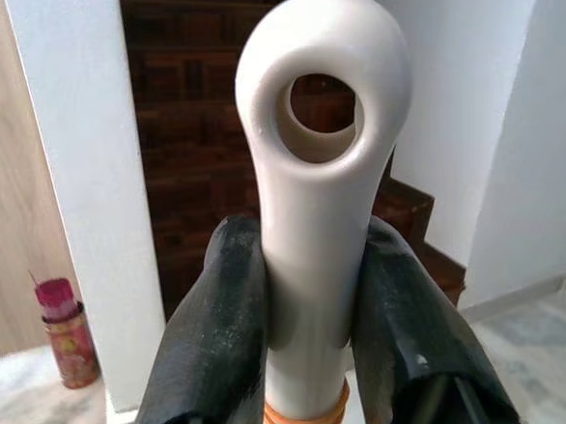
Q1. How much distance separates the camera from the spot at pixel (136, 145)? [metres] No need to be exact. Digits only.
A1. 0.66

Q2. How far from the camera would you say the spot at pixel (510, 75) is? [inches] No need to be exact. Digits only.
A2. 37

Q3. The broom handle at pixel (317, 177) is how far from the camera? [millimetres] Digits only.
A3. 63

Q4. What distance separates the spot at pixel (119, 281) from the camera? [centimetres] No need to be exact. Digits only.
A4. 74

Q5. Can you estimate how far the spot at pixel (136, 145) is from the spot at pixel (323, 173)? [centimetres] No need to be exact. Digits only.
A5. 65

